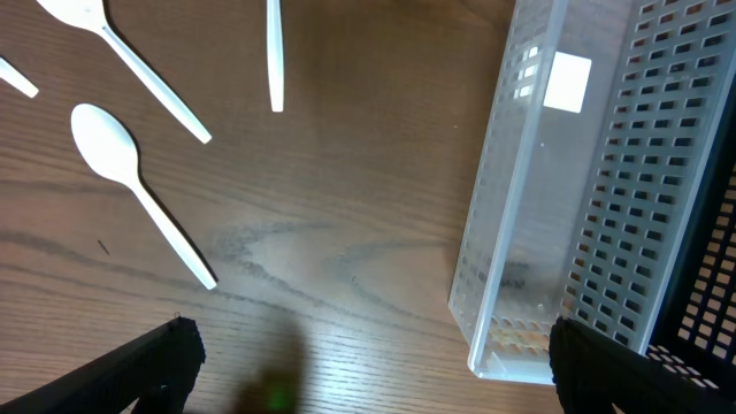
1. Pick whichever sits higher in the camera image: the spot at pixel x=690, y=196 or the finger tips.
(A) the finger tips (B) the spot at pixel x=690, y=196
B
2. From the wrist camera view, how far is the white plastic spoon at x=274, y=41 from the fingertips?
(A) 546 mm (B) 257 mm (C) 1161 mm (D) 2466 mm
B
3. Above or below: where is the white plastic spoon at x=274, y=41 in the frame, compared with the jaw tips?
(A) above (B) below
A
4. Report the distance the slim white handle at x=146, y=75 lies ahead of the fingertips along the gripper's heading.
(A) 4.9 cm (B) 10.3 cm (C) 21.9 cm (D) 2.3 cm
C
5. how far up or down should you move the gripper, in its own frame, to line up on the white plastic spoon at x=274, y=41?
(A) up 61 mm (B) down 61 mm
A
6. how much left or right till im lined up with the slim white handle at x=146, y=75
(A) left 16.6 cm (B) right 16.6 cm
A
